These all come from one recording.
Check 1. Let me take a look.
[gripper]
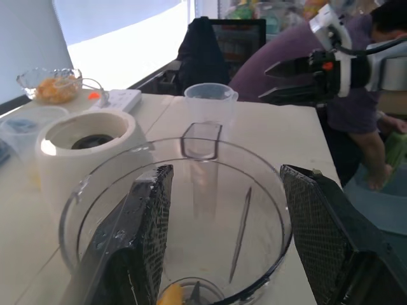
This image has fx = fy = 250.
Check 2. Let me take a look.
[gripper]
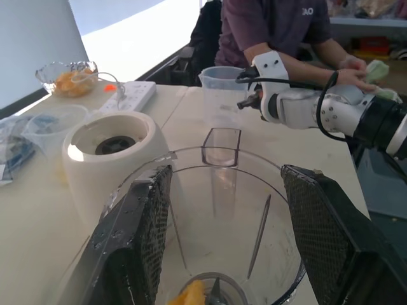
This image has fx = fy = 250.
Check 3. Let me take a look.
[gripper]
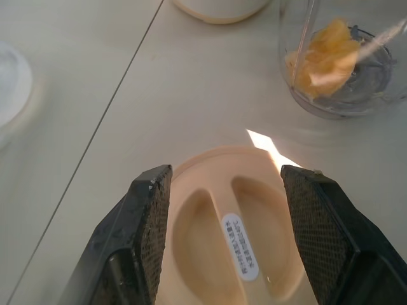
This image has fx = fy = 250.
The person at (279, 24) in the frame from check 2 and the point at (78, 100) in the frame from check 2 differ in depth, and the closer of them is the point at (78, 100) in the frame from check 2.
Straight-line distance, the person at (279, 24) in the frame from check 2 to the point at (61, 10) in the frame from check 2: 770 millimeters.
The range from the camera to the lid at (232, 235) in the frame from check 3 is 142 millimeters.
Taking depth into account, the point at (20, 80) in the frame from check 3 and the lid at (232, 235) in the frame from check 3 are 262 millimeters apart.
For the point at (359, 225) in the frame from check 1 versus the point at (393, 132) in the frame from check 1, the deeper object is the point at (393, 132) in the frame from check 1.
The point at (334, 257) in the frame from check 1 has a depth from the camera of 62 millimeters.
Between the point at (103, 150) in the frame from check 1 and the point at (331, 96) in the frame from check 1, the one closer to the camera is the point at (103, 150) in the frame from check 1.
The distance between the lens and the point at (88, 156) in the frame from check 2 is 250 millimeters.
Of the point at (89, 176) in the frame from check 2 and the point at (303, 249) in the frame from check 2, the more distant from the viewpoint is the point at (89, 176) in the frame from check 2.
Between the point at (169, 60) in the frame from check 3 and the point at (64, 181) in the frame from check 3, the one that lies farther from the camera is the point at (169, 60) in the frame from check 3.
